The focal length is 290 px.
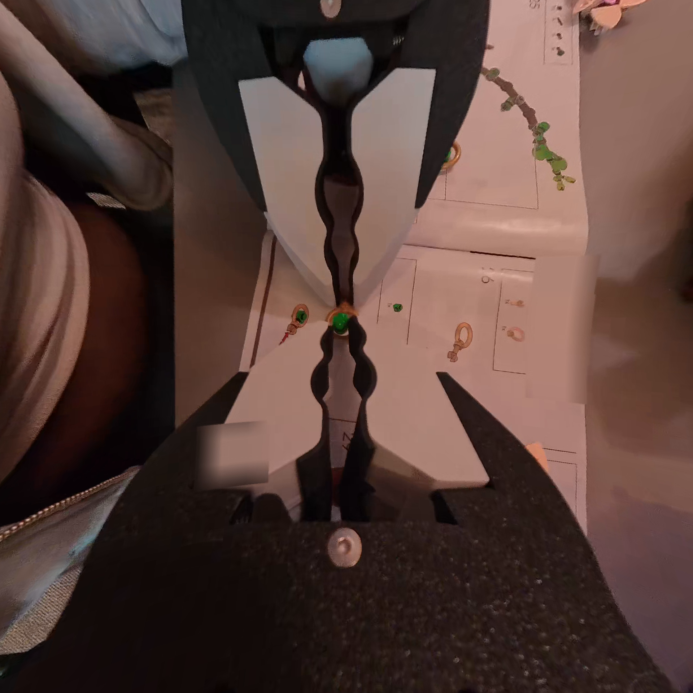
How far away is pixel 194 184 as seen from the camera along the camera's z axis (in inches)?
6.90

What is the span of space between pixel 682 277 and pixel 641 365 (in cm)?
5.7

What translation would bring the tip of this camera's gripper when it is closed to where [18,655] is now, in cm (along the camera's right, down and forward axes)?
(-20.7, 20.7, 4.2)

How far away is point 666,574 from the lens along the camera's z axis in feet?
0.429

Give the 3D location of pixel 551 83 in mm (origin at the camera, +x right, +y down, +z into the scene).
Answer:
(129, -165, 183)

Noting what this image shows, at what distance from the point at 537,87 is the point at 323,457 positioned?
9.93 inches

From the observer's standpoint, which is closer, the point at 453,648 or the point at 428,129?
the point at 453,648

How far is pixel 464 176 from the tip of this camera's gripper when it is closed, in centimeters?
11.8

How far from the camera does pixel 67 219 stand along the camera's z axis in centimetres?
18.1

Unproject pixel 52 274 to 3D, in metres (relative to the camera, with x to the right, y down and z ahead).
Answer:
(-0.163, -0.040, 0.161)

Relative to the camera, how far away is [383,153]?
10.6cm

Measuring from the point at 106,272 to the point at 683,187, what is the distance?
0.353 metres

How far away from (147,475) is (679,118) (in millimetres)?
316

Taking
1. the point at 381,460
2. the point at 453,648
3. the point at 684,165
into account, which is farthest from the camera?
the point at 684,165

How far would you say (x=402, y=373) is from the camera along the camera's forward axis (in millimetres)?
94

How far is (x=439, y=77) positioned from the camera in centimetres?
9.3

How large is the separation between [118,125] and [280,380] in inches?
9.63

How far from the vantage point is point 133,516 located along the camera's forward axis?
57mm

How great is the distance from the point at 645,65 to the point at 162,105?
119.1 cm

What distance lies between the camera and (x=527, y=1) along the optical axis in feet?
0.639

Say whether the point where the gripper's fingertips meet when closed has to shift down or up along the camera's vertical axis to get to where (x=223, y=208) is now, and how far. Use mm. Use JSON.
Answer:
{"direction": "up", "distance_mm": 71}

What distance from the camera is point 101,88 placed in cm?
25.0

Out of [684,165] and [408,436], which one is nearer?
[408,436]

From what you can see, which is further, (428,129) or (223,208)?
(223,208)

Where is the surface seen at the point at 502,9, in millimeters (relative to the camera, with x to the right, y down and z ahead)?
(105, -225, 194)

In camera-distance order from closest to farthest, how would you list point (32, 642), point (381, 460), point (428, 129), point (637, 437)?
point (381, 460) < point (428, 129) < point (637, 437) < point (32, 642)

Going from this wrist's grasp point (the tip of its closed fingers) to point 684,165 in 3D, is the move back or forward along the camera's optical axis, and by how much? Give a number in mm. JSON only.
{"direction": "forward", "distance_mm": 26}
